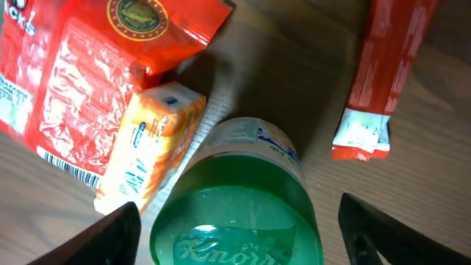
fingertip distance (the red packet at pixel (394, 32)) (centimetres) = 12
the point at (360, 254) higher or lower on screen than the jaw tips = lower
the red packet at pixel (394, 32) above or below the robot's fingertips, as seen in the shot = above
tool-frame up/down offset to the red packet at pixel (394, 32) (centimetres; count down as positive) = -7
